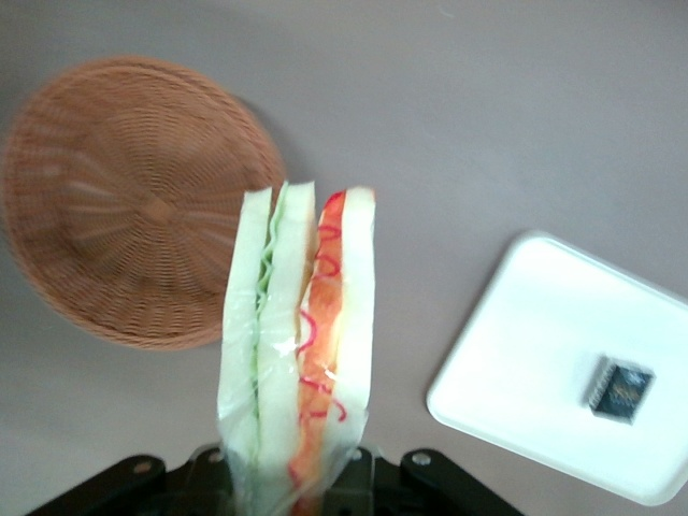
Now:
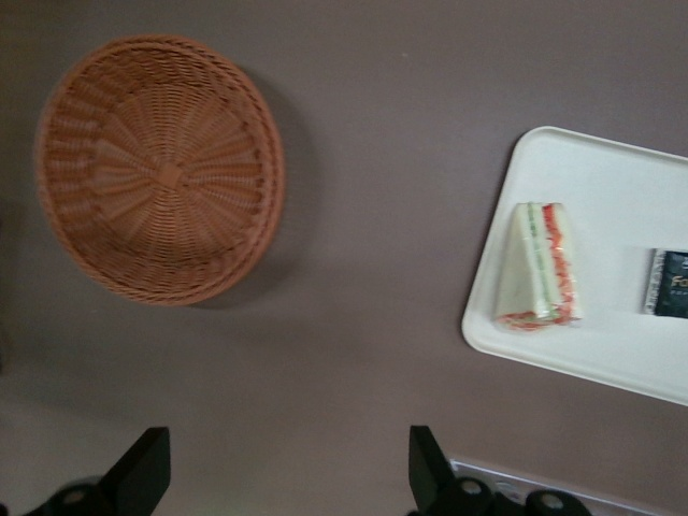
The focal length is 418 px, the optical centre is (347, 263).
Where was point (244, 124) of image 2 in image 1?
[246, 170]
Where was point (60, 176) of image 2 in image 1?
[28, 189]
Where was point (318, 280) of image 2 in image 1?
hidden
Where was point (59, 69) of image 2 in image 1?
[32, 57]
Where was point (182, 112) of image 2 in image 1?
[179, 144]
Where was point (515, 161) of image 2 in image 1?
[508, 260]
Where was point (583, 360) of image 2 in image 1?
[525, 440]
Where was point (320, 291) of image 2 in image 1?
hidden
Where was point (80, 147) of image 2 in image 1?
[52, 161]
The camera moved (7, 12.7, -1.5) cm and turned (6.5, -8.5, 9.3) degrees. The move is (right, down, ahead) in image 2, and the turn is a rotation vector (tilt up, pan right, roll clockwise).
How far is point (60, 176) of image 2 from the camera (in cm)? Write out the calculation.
Match in image 1: (28, 189)
Lens distortion: small
Without the rotation = (28, 189) rotated by (-6.5, 8.5, -9.3) degrees = (115, 284)
Parallax in y = 284 - 176 = 108 px
Pixels from centre = 284 - 263 = 21 px
Depth = (focal length × move down - pixels from centre × move ahead) / parallax = (418 × 12.7 - 21 × (-1.5)) / 108 = (5308.6 - (-31.5)) / 108 = 5340.1 / 108 = 49.4 cm
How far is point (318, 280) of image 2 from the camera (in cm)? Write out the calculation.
Match in image 1: hidden, so can't triangulate
Depth by eye ≈ 50.7 cm
